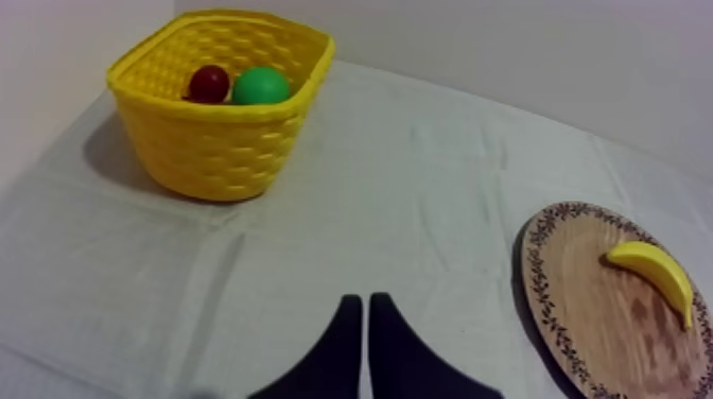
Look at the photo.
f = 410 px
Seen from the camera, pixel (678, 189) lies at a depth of 21.2 inches.
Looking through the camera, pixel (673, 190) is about 20.9 inches away.
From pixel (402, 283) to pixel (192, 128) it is 8.0 inches.
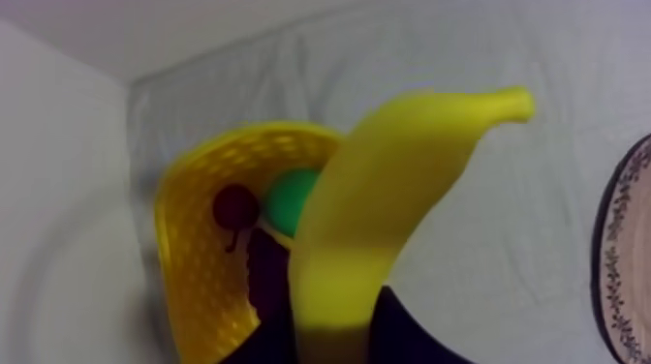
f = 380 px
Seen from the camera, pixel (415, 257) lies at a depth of 14.8 inches.
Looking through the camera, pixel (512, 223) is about 14.1 inches away.
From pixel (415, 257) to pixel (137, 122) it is 15.7 inches.
